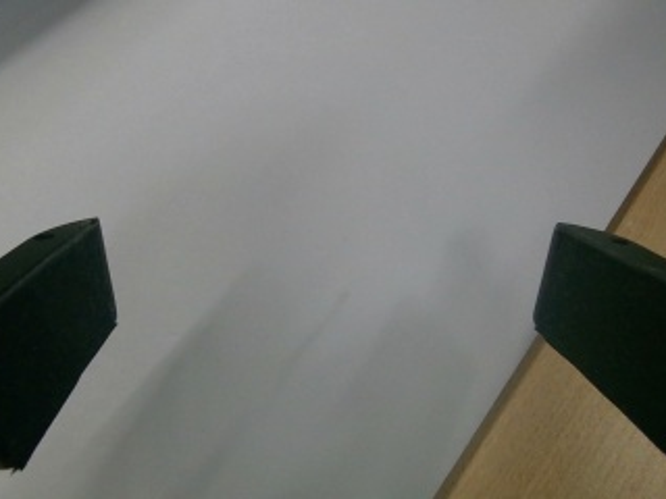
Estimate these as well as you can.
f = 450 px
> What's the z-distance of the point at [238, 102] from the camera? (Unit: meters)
That's 0.158 meters.
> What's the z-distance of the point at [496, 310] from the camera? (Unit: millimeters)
Roughly 124 millimeters.
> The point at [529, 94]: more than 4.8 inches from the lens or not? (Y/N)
Y.
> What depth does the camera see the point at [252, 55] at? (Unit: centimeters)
Estimated at 16.8 centimeters.
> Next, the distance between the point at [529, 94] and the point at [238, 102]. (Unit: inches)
Just about 3.9 inches.
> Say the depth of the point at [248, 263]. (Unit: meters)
Approximately 0.130 meters.
